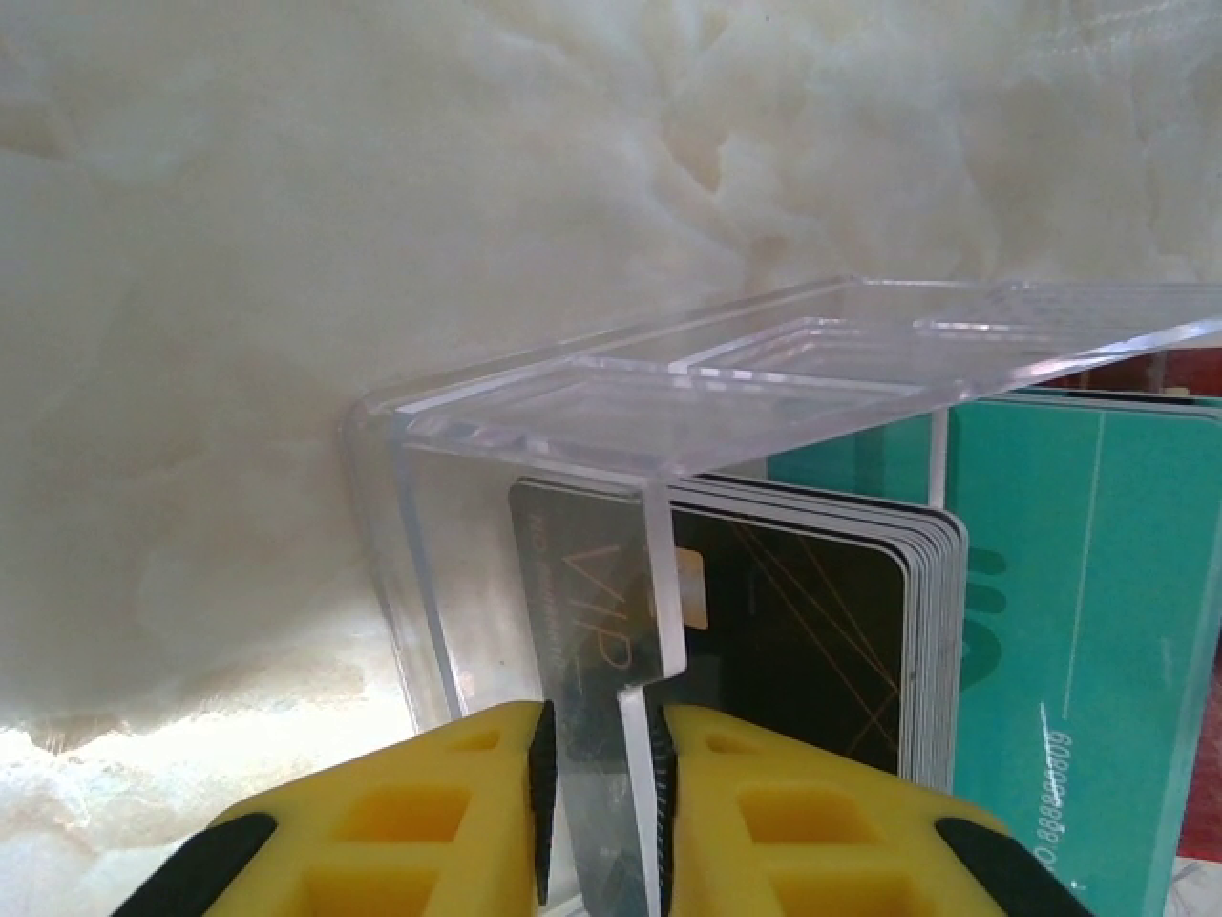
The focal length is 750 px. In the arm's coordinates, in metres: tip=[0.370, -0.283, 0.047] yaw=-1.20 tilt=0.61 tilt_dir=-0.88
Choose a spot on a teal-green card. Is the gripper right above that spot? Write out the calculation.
Teal-green card: pixel (1089, 501)
Spot straight below the gripper: (604, 739)
Offset right in the image ≈ 0.052 m
Offset up in the image ≈ 0.030 m
Image right, in the arm's axes = (cos(yaw), sin(yaw)) = (cos(-1.20), sin(-1.20)) = (0.362, -0.932)
Image up, in the arm's axes = (-sin(yaw), cos(yaw)) = (0.932, 0.362)
Move = offset right × image right + offset up × image up = 0.052 × (0.362, -0.932) + 0.030 × (0.932, 0.362) = (0.047, -0.038) m
New position = tip + move = (0.370, -0.283) + (0.047, -0.038) = (0.417, -0.321) m
Distance to move = √(0.047² + (-0.038)²) = 0.060 m
Lined up (within 0.02 m)? 0.060 ≥ 0.02, so no
